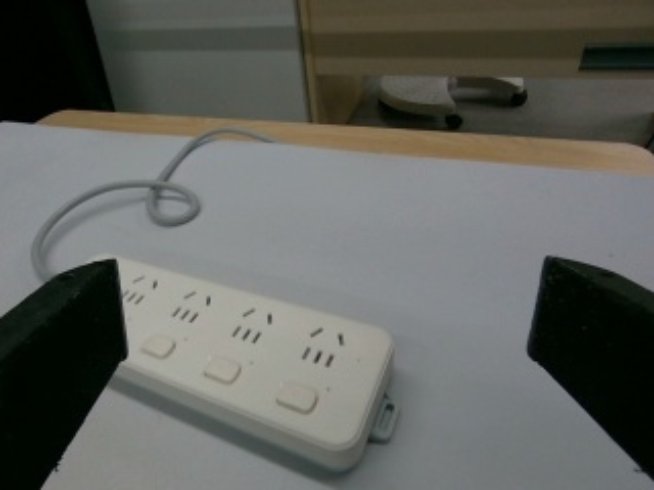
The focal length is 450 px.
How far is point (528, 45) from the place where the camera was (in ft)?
4.16

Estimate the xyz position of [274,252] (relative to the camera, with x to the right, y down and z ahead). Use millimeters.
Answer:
(-40, 5, 333)

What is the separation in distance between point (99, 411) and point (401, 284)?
196mm

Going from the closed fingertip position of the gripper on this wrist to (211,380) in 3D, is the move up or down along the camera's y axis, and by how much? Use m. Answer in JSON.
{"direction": "down", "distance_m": 0.061}

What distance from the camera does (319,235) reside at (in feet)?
1.13

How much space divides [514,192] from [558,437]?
207 mm

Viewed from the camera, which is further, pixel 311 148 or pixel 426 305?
pixel 311 148

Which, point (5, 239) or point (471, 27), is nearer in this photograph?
point (5, 239)

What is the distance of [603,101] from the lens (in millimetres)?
1857

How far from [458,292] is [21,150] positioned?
54.9cm

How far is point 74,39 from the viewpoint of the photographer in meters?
1.18

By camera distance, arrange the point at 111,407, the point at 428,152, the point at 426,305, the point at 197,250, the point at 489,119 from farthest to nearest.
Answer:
1. the point at 489,119
2. the point at 428,152
3. the point at 197,250
4. the point at 426,305
5. the point at 111,407

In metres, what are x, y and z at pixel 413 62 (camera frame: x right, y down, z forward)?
(0.263, -0.560, 1.382)

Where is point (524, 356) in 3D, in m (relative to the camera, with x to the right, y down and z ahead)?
(0.106, 0.060, 0.249)

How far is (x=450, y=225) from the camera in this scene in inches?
13.47

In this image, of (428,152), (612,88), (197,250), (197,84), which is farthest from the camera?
(612,88)

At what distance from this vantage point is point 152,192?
400mm

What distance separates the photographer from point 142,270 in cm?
28.3

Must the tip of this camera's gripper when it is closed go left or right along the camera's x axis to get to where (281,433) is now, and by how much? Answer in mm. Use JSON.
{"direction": "left", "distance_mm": 19}

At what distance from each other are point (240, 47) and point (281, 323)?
1.41 metres

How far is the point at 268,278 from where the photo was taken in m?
0.31

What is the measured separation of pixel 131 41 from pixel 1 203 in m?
1.30

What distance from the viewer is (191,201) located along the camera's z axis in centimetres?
38.4

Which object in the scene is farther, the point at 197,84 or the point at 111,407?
the point at 197,84

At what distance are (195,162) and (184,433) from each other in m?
0.30

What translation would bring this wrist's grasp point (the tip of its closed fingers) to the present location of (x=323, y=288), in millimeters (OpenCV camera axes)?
(-1, 23, 186)

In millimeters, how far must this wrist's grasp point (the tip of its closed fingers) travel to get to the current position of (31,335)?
66
